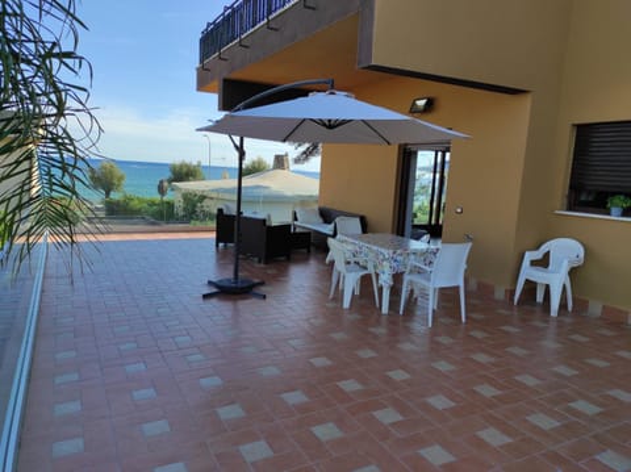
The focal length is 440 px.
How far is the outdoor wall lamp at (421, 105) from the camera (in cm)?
679.9
